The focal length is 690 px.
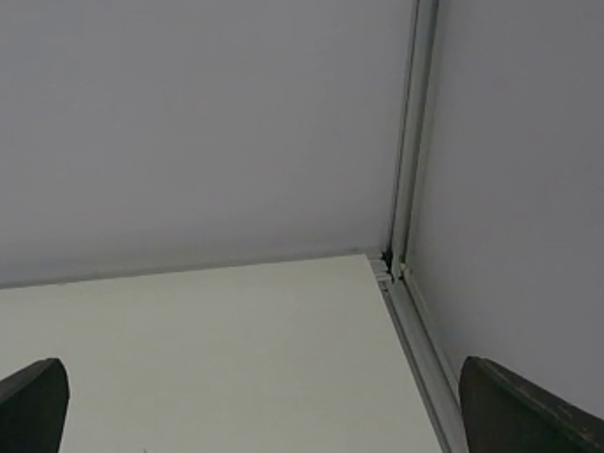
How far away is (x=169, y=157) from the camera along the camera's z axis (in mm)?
838

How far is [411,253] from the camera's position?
3.081 feet

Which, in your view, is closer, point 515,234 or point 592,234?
point 592,234

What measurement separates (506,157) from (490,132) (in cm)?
4.0

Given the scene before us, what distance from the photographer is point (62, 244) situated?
877 millimetres

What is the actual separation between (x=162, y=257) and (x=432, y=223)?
0.355 m

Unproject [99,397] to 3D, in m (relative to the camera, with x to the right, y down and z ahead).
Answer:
(-0.221, 0.186, 0.719)

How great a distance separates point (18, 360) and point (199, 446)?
0.835ft

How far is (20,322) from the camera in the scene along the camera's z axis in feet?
2.693

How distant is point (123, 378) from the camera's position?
2.444 ft

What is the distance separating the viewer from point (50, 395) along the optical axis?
0.437 feet

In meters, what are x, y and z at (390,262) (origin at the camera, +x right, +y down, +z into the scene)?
(0.122, 0.052, 0.962)

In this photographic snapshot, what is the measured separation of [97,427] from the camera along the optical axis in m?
0.685

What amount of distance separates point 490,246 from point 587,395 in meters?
0.195

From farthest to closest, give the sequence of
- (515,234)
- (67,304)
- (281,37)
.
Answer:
(67,304)
(281,37)
(515,234)

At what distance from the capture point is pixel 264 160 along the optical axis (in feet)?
2.832

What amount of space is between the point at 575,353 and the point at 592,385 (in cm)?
3.0

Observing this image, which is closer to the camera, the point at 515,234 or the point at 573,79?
the point at 573,79

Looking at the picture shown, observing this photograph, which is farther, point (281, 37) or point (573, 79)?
point (281, 37)

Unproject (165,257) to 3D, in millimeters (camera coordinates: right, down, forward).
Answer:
(-184, 42, 915)

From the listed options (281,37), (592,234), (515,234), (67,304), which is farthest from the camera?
(67,304)

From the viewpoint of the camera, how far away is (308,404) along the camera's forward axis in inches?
28.16

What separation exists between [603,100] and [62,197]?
2.014 feet
